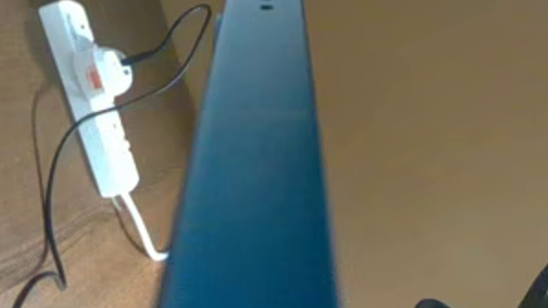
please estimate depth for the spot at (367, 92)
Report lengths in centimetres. about 96.8cm
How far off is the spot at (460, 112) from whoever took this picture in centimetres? about 94.5cm
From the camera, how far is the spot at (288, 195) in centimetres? about 7.3cm
